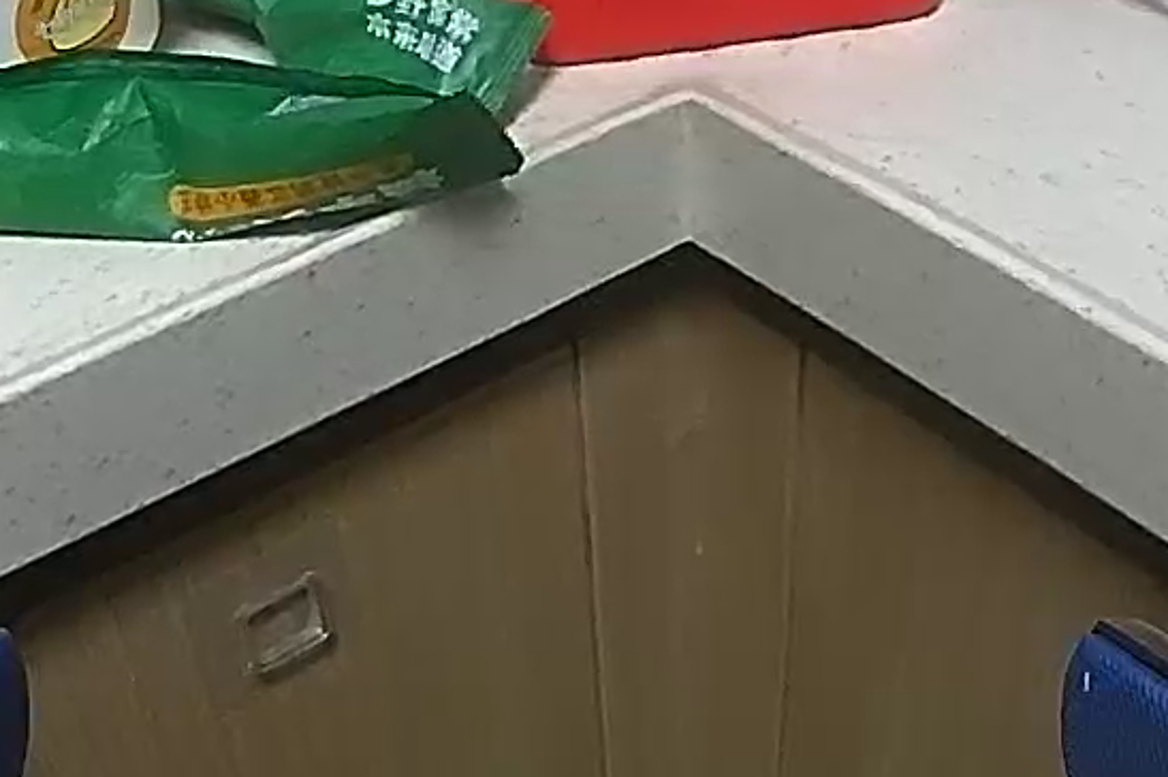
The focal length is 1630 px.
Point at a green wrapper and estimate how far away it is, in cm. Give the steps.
Pixel: (86, 146)
Endpoints: (102, 52), (102, 235)
Size in pixels = 235 - 52 = 183 px
Real size ~ 5.3 cm
Depth = focal length * real size / size in pixels = 1630 * 5.3 / 183 = 47.2 cm
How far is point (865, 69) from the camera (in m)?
0.505
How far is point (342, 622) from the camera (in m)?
0.519
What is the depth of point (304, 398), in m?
0.451
